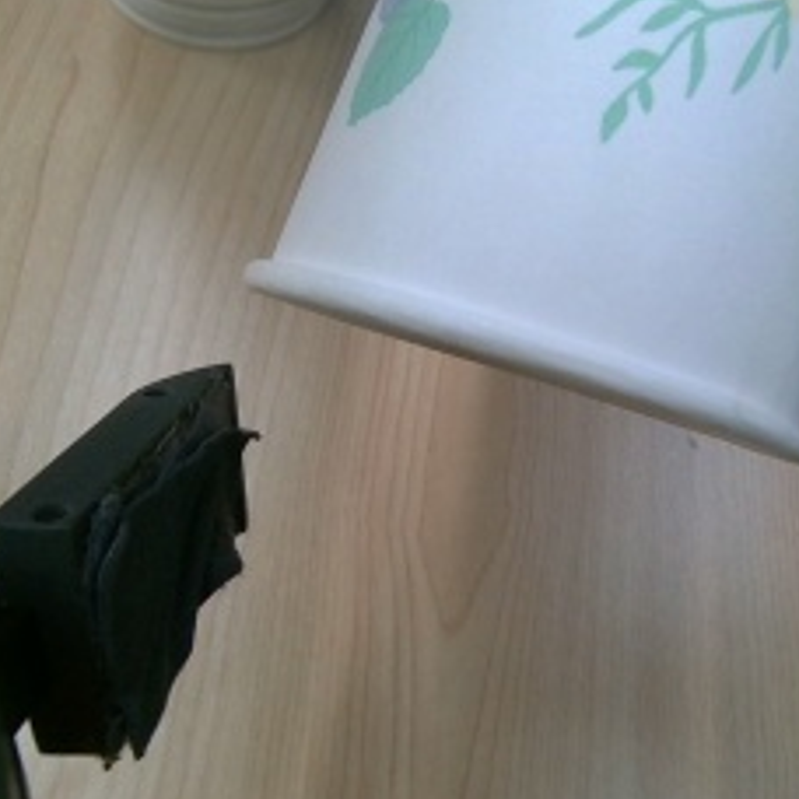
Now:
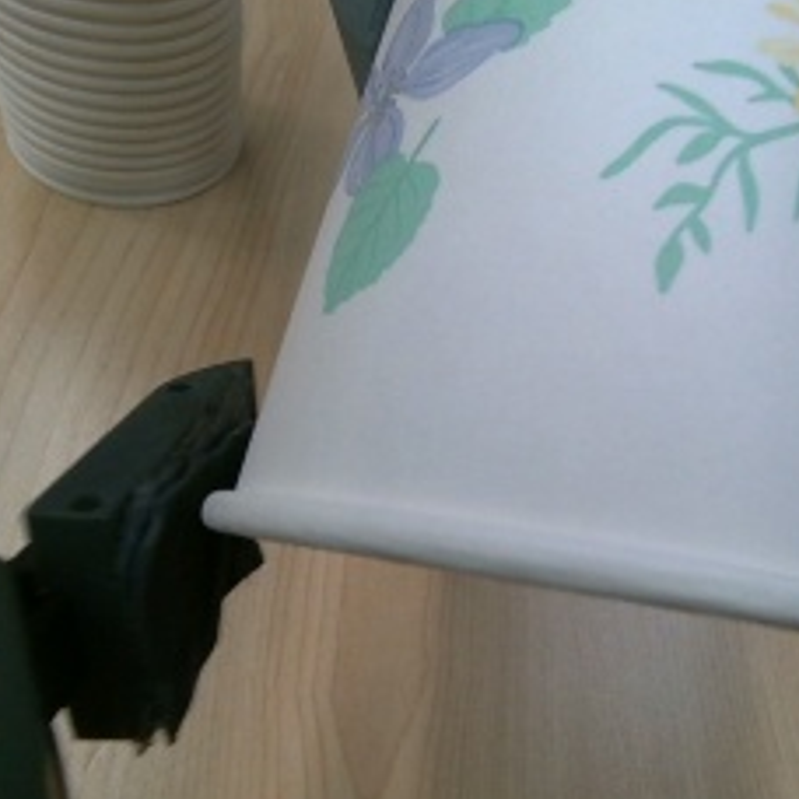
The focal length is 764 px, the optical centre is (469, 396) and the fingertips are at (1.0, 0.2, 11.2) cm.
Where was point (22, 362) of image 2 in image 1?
[126, 206]
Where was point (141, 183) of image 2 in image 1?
[231, 25]
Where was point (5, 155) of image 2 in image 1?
out of view
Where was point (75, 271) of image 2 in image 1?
[171, 115]
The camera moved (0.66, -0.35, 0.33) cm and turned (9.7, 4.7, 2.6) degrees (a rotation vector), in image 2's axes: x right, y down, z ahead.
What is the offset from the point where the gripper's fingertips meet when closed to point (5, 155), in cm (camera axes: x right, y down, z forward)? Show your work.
In image 1: out of view, so can't triangulate
Estimated depth ≈ 23.9 cm
Right of the camera ≈ -14.7 cm
Down from the camera ≈ -7.6 cm
From the fingertips = (right, down, depth) - fingertips = (-14.7, -7.6, 23.9) - (1.0, 0.2, 11.2) = (-15.7, -7.8, 12.7) cm
Between the fingers? no
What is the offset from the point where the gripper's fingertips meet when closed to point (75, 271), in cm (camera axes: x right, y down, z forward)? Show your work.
In image 1: (171, 115)
Lens distortion: small
With the camera's turn undone = (171, 115) rotated by (-9.7, -4.7, -2.6) degrees = (102, 262)
Disparity in x = 102 - 75 = 27 px
Pixels from centre = 102 - 469 = -367 px
Depth = (focal length * move right - pixels from centre * move ahead) / disparity = (764 * 0.66 - (-367) * 0.33) / 27 = (504.24 - (-121.11)) / 27 = 625.35 / 27 = 23.2 cm
Right of the camera = (x - centre x) * depth / focal length = (75 - 469) * 23.2 / 764 = -12.0 cm
Down from the camera = (y - centre y) * depth / focal length = (271 - 396) * 23.2 / 764 = -3.8 cm
From the fingertips = (right, down, depth) - fingertips = (-12.0, -3.8, 23.2) - (1.0, 0.2, 11.2) = (-13.0, -4.0, 12.0) cm
Between the fingers? no
